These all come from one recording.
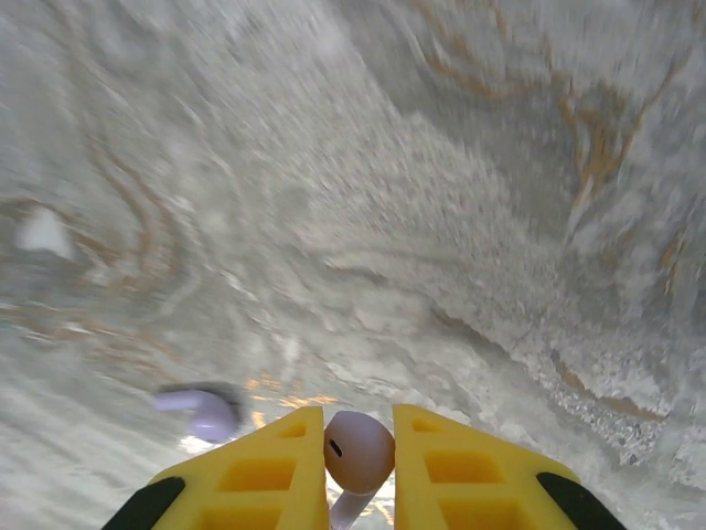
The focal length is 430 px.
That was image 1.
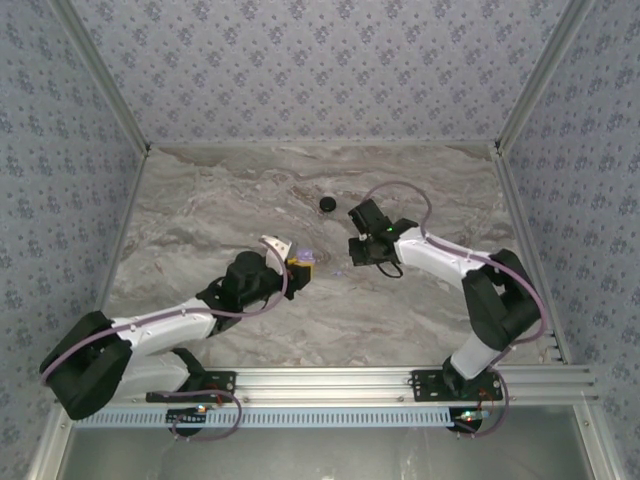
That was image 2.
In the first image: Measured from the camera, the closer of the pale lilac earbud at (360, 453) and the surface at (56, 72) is the pale lilac earbud at (360, 453).
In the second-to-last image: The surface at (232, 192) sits 6 inches from the camera.
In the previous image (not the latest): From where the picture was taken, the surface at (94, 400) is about 6 inches away.
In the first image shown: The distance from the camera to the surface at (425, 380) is 6 inches.
